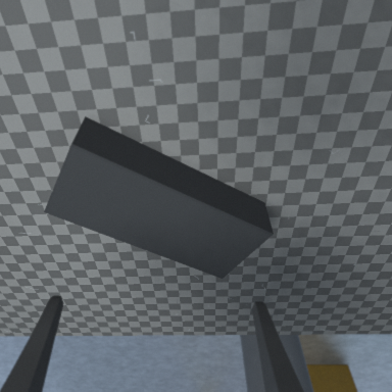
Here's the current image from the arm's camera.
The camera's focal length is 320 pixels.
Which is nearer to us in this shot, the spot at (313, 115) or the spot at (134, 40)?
the spot at (134, 40)
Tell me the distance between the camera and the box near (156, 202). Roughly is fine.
13 centimetres
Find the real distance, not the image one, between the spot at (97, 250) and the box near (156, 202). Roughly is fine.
7 centimetres
